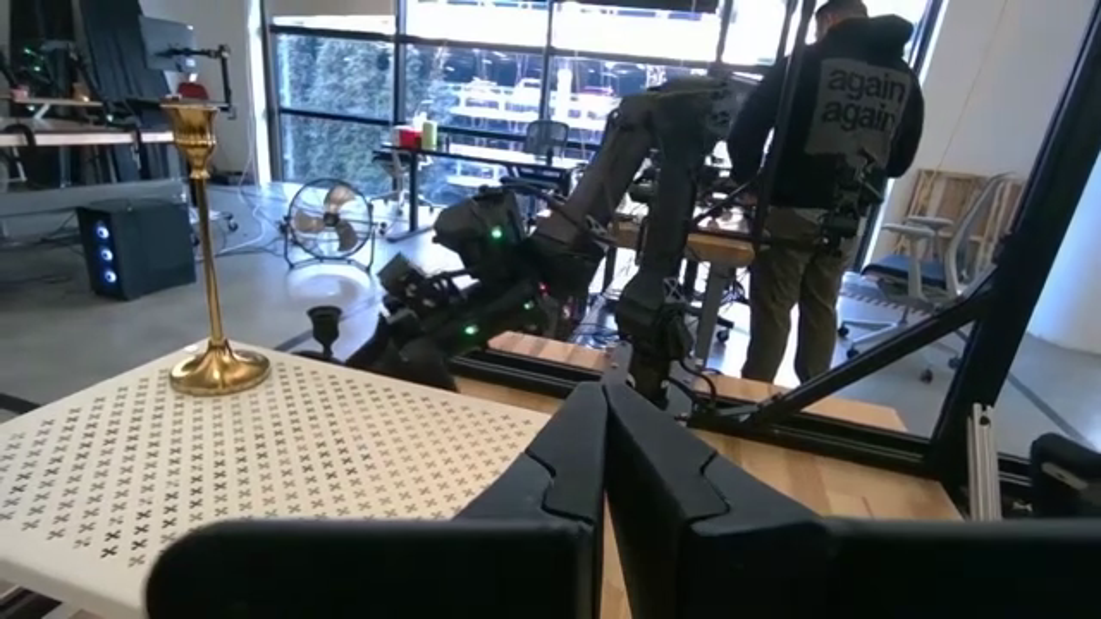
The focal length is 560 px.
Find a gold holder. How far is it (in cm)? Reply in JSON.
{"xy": [219, 372], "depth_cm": 41.6}
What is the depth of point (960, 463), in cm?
65.6
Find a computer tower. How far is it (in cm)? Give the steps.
Position in the image: (135, 231)
Endpoints: (131, 201), (144, 293)
Size in the image = √((144 - 131)² + (293 - 201)²) = 93 px
Physical size ≈ 55.8 cm
Distance = focal length · physical size / size in the image = 560 · 55.8 / 93 = 336.0 cm
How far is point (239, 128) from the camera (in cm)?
503.1
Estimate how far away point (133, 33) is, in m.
3.97
